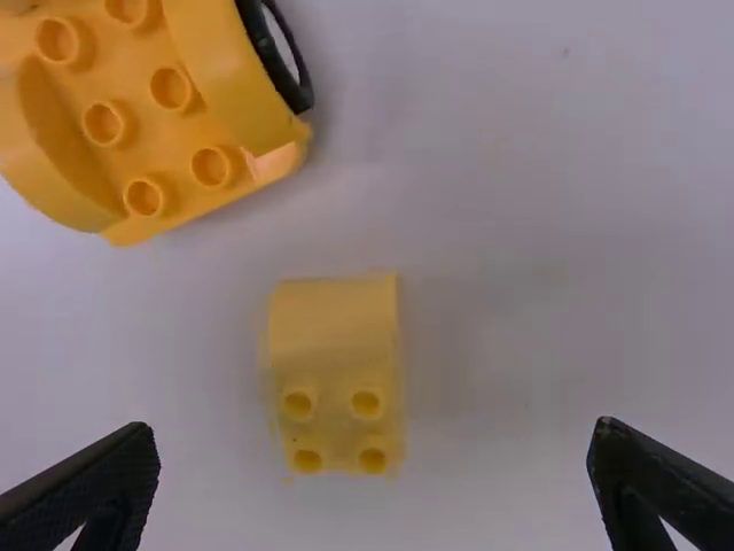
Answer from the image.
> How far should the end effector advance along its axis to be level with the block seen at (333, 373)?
I'd say 1.4 cm.
